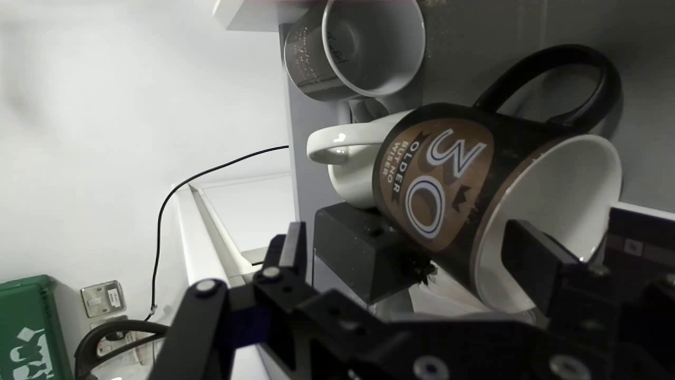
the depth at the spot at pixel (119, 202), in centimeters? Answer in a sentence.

Looking through the camera, the spot at pixel (119, 202) is about 91.6 cm away.

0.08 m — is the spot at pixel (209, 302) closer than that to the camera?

no

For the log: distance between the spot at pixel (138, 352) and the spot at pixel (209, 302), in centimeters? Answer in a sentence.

Between the spot at pixel (138, 352) and the spot at pixel (209, 302), the distance is 85.9 cm.

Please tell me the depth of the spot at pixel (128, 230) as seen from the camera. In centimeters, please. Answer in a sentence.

The spot at pixel (128, 230) lies at roughly 93.2 cm from the camera.

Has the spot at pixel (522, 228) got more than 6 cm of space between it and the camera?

yes

